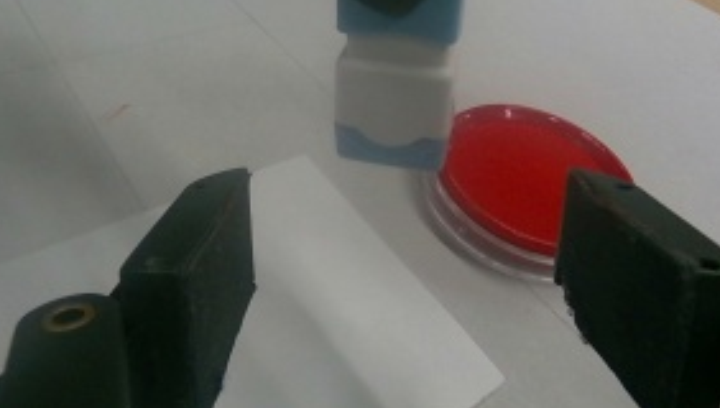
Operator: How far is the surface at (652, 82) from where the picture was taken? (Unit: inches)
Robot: 11.4 in
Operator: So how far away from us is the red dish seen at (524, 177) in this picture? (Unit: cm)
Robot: 20.2 cm
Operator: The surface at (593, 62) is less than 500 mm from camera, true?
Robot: yes
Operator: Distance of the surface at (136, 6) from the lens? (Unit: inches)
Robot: 10.0 in
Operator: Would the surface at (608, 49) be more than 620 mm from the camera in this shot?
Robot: no
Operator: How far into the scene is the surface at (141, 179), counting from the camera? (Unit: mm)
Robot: 186 mm
